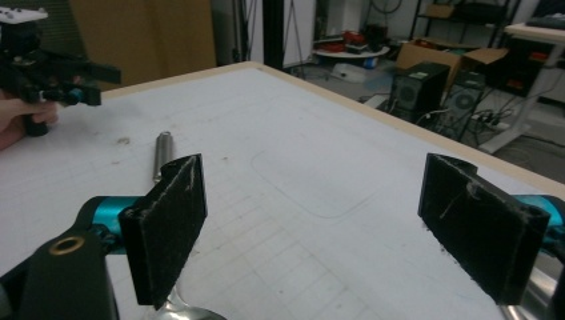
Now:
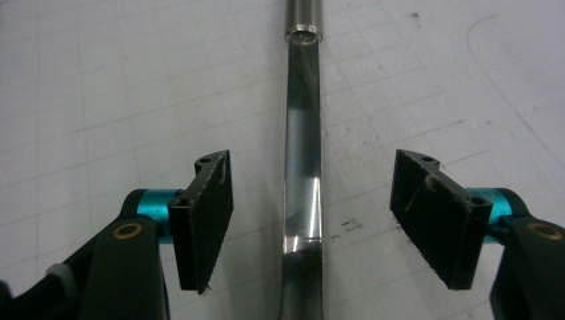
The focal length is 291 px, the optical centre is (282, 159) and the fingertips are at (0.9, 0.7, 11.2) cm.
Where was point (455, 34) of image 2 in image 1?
[245, 162]
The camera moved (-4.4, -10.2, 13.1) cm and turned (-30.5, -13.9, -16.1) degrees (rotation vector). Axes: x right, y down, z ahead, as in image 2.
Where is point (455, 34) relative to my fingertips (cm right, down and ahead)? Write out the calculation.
Same point in image 1: (245, 162)
Lens distortion: small
With the camera's turn undone = (245, 162) rotated by (30.5, 13.9, 16.1) degrees = (342, -9)
Shift in x = 342 - 455 = -113 px
Pixels from centre = 342 - 282 = 60 px
Depth = (focal length × move right - pixels from centre × move ahead) / shift = (291 × (-4.4) - 60 × 13.1) / (-113) = (-1280.4 - 786) / (-113) = -2066.4 / (-113) = 18.3 cm
Right of the camera ≈ 11.0 cm
Down from the camera ≈ -8.0 cm
From the fingertips = (right, down, depth) - fingertips = (11.0, -8.0, 18.3) - (0.9, 0.7, 11.2) = (10.1, -8.7, 7.1) cm
Between the fingers? no
